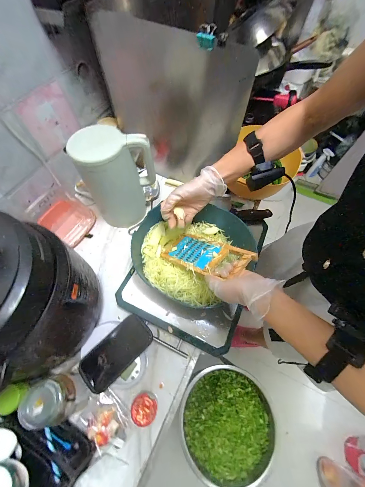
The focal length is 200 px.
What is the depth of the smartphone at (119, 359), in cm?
43.9
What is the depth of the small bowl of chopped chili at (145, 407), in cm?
40.9
